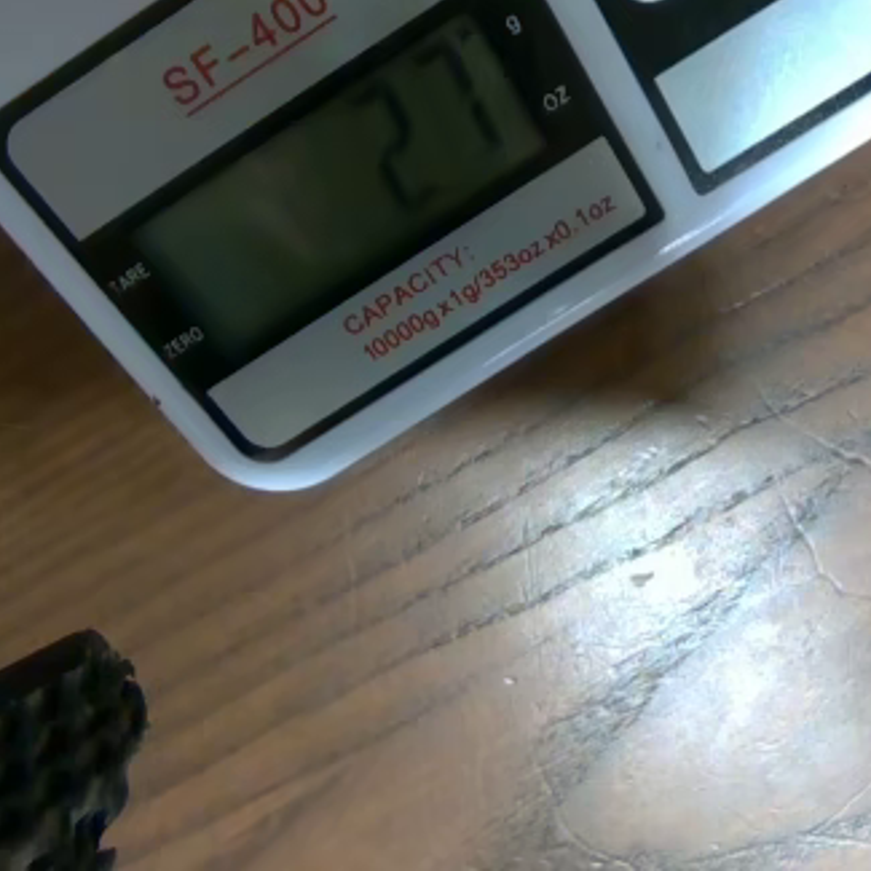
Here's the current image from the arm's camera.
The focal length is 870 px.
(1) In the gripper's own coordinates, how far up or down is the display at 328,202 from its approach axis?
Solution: Up 0.044m.
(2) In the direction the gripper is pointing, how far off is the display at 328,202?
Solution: 0.042m.
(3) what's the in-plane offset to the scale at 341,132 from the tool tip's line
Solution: Left 0.026m, up 0.053m.
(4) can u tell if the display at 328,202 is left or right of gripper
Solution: Left.
